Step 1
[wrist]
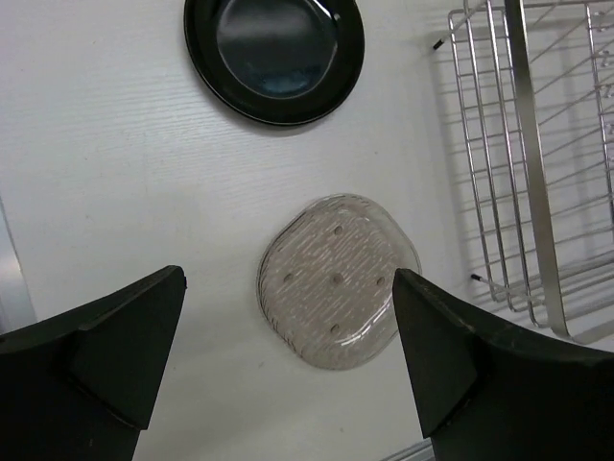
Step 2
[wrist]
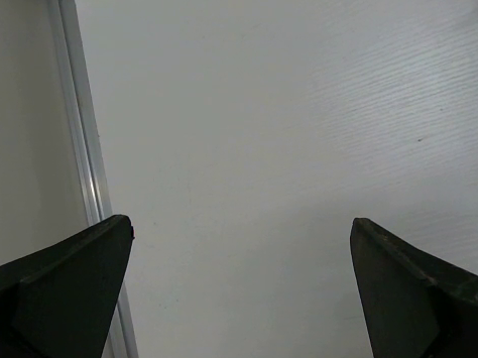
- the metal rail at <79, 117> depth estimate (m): 0.472
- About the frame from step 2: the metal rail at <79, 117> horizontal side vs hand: left
